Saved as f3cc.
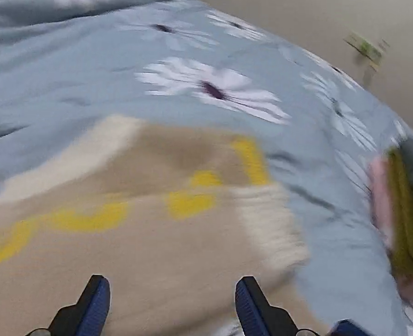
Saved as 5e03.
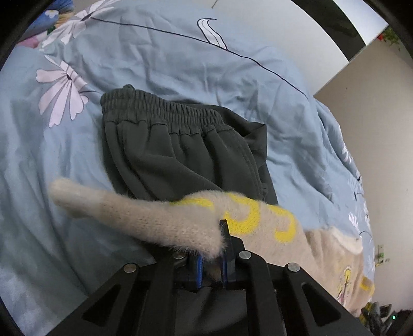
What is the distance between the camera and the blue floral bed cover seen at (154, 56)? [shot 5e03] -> Roughly 166 mm.
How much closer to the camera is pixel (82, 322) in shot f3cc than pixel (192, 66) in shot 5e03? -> 109 mm.
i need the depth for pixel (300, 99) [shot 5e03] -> Roughly 225 mm.
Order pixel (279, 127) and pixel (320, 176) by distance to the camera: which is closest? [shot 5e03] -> Pixel (279, 127).
